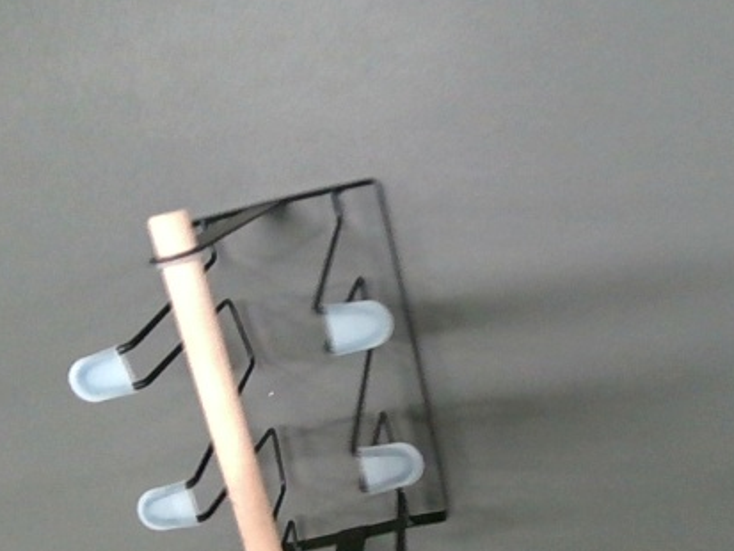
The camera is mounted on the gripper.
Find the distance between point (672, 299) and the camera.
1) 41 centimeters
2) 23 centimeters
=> 1
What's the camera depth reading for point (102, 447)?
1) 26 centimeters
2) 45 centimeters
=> 2
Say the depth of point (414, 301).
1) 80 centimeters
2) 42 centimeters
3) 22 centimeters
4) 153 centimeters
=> 2
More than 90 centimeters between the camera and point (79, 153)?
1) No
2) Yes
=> 1
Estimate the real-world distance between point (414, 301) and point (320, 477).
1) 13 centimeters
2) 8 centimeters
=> 1
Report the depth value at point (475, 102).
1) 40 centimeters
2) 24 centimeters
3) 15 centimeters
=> 1
